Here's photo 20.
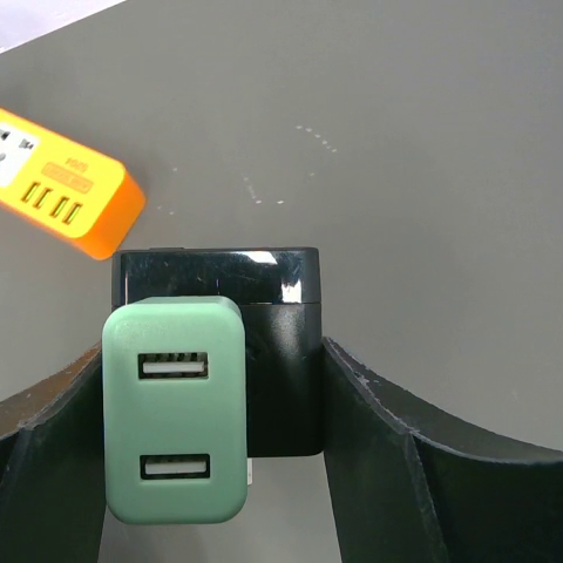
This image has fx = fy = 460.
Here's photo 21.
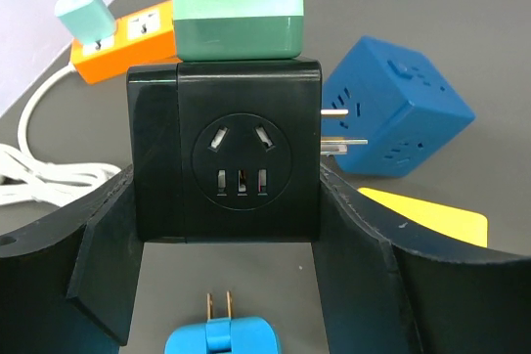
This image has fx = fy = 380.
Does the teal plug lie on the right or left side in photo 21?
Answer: left
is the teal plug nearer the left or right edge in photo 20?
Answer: left
